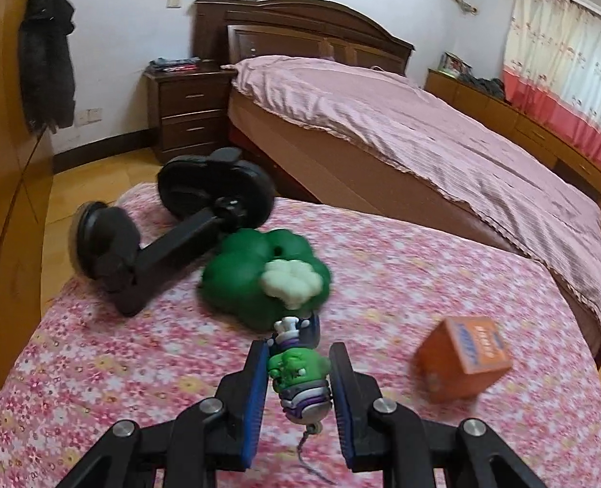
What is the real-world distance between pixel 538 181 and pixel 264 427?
1.433 meters

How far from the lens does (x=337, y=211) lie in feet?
1.055

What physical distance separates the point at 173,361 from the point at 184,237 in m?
0.083

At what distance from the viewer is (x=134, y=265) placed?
16.8cm

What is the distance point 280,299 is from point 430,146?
2.893 ft

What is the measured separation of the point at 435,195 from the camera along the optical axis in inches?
29.46

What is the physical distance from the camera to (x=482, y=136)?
144.4cm

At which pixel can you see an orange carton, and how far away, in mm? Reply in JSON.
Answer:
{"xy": [465, 358], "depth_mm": 147}

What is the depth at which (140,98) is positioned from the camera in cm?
142.8

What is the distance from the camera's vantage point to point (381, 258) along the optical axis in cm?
27.2

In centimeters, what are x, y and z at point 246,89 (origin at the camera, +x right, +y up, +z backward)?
(-26.6, 77.2, -132.0)

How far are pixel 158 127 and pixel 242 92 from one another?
18.33 inches

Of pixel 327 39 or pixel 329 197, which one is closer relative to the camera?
pixel 329 197

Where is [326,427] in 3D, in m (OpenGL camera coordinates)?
(0.015, -0.104, -0.146)

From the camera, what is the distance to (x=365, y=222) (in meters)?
0.314

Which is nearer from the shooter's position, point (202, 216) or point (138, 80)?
point (202, 216)

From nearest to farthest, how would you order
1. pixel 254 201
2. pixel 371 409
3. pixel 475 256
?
pixel 371 409, pixel 254 201, pixel 475 256

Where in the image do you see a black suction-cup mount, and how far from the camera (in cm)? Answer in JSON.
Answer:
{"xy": [179, 248], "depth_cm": 19.0}

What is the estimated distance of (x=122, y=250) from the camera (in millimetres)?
164
